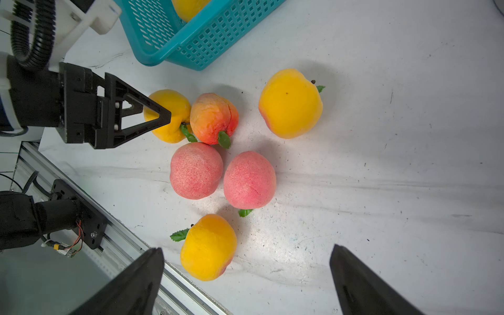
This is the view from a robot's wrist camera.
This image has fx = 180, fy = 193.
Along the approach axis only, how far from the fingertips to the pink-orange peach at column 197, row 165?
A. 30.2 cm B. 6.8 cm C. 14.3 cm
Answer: C. 14.3 cm
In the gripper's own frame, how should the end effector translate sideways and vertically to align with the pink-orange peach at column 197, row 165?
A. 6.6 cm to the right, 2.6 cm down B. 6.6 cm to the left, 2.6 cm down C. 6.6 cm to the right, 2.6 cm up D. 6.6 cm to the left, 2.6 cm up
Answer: B. 6.6 cm to the left, 2.6 cm down
